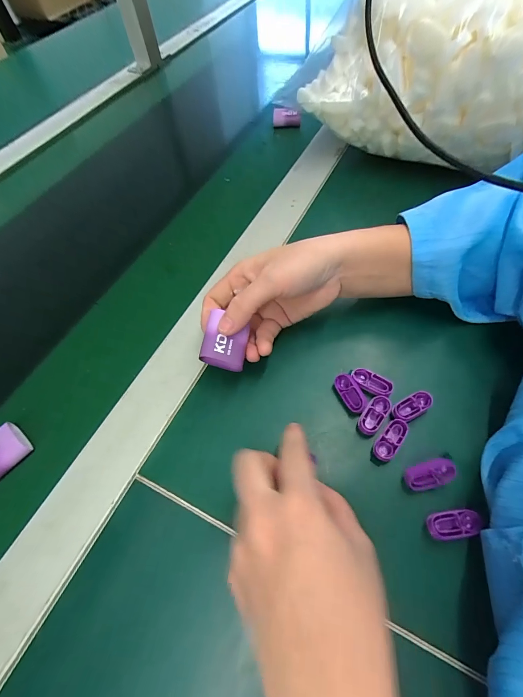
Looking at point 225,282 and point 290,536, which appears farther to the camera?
point 225,282

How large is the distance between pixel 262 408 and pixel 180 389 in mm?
72

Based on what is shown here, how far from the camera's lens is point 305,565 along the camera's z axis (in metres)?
0.147

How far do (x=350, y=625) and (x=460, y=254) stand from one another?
25.0cm

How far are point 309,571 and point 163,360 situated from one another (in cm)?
20.4

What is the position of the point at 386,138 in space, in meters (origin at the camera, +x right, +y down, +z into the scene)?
(0.146, -0.246, 0.375)

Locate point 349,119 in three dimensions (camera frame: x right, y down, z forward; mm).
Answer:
(100, -261, 365)

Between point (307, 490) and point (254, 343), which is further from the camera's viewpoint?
point (254, 343)

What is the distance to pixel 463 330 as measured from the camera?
297 millimetres

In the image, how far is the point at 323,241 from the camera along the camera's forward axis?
247 millimetres

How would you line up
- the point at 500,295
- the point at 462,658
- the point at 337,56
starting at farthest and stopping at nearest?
the point at 337,56 → the point at 500,295 → the point at 462,658

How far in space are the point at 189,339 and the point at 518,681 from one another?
0.286 metres

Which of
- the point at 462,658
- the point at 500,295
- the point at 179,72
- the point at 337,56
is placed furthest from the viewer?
the point at 179,72

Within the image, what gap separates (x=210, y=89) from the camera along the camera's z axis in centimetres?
74.9

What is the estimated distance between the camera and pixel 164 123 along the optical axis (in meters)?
0.620

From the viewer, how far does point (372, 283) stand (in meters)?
0.266

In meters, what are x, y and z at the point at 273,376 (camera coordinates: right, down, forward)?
(0.011, 0.024, 0.276)

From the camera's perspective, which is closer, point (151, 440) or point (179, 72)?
point (151, 440)

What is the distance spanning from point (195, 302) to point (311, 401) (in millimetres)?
150

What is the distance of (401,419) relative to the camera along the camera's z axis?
0.248 metres

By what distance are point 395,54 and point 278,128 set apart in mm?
210

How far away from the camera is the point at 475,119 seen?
0.323 metres

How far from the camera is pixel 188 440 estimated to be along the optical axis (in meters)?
0.256
